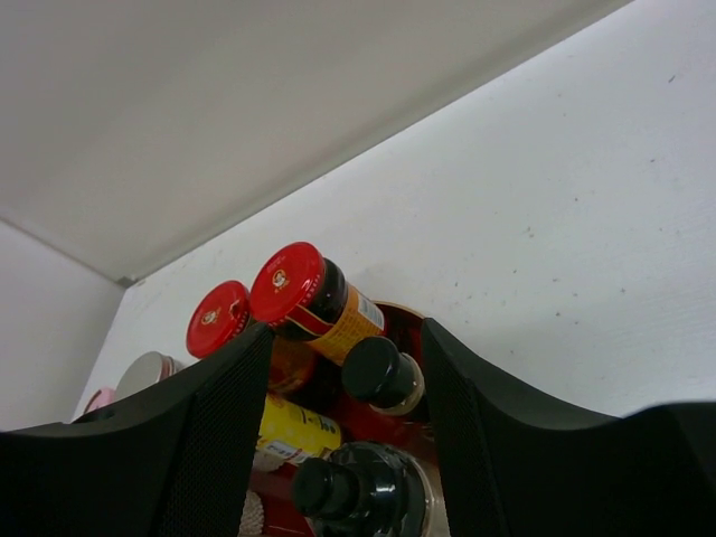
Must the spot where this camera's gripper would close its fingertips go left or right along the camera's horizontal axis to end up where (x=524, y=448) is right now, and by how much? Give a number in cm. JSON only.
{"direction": "right", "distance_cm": 2.6}

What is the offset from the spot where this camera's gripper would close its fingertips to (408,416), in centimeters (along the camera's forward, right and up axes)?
(13.1, 3.6, -7.3)

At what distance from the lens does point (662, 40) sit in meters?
0.40

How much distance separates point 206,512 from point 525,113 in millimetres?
476

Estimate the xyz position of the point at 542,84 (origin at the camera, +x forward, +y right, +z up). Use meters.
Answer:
(0.466, 0.194, 0.201)

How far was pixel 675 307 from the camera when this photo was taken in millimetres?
281

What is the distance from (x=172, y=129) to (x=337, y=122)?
0.777 feet

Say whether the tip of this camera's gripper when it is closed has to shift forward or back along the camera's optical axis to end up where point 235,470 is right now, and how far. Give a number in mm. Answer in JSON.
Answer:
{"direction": "back", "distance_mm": 43}

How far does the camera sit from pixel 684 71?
37.0cm

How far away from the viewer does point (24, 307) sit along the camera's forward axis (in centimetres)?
78.0

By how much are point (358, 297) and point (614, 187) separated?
0.23 metres

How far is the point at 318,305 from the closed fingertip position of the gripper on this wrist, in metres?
0.15

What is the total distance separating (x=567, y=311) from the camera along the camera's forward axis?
0.32 meters

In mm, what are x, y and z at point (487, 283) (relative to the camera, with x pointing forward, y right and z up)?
(376, 109, -10)

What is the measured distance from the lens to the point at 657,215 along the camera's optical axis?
319 mm

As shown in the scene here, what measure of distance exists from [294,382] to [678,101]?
394 millimetres

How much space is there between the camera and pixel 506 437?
0.06 m

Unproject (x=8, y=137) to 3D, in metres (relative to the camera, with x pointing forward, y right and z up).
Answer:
(0.640, -0.518, 0.199)

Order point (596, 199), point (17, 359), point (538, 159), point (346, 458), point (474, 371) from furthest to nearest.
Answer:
point (17, 359), point (538, 159), point (596, 199), point (346, 458), point (474, 371)

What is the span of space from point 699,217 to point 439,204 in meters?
0.23

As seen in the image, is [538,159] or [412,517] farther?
[538,159]

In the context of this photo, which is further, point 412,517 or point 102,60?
point 102,60

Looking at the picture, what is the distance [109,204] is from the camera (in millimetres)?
754

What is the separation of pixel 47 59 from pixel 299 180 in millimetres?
353

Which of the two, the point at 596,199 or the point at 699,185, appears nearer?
the point at 699,185

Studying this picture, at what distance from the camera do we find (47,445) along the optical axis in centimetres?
4.5

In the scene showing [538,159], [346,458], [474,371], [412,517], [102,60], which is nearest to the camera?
[474,371]
